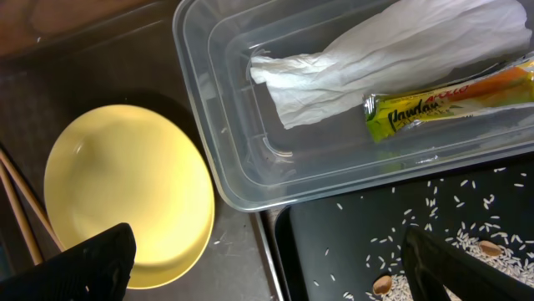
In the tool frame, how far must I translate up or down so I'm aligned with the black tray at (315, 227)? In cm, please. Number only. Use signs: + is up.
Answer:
-10.6
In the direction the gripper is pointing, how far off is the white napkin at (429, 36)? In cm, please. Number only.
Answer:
15.8
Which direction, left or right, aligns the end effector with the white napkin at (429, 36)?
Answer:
right
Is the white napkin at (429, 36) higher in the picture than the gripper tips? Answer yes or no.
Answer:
yes
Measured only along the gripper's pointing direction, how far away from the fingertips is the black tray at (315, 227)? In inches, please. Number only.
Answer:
5.3
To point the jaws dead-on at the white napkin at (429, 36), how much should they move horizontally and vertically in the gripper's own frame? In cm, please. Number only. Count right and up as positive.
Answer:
[12.8, 6.4]
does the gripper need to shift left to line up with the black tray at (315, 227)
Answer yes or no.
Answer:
no
